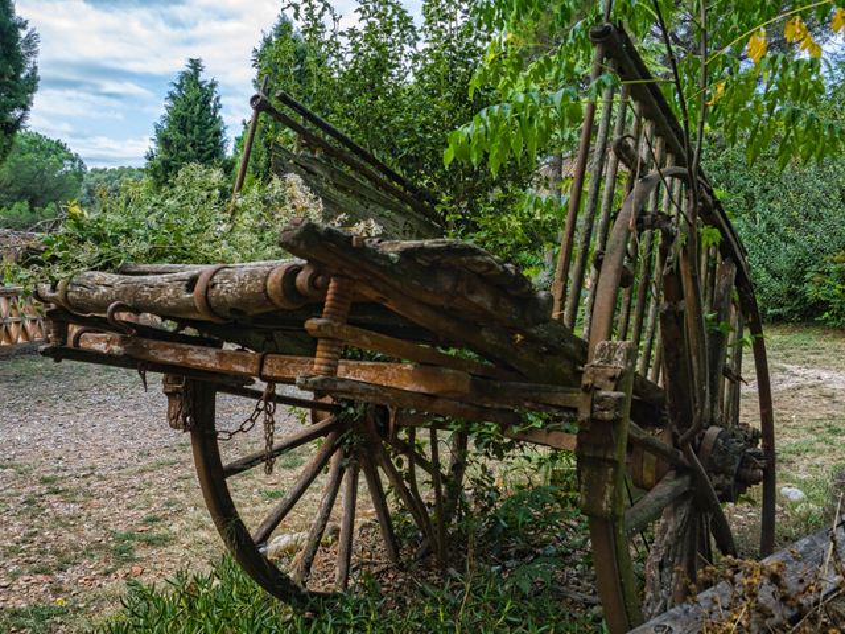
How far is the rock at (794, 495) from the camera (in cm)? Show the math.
Endpoints: (780, 488), (804, 499)
Physical size ≈ 19.0 cm
Apparent size = √((804 − 780)² + (499 − 488)²) = 26 px
Focal length ≈ 720 px
Distance = focal length × physical size / apparent size = 720 × 19.0 / 26 = 526.2 cm
